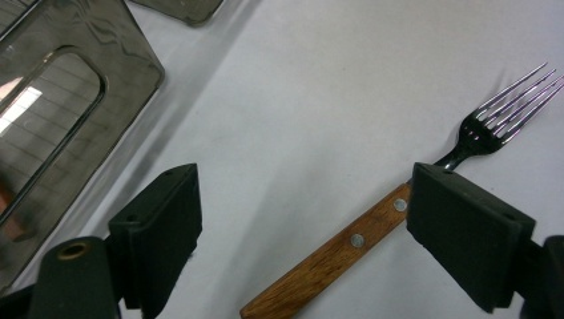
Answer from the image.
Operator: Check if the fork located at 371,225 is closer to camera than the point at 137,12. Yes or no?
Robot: yes
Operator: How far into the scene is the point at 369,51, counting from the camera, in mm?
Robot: roughly 181 millimeters
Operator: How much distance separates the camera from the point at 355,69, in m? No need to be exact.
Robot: roughly 0.18 meters
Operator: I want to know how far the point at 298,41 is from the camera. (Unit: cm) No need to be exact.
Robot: roughly 18 centimeters
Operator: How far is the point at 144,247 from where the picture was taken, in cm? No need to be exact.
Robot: roughly 6 centimeters
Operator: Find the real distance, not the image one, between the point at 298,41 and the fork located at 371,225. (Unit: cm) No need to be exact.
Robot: roughly 12 centimeters
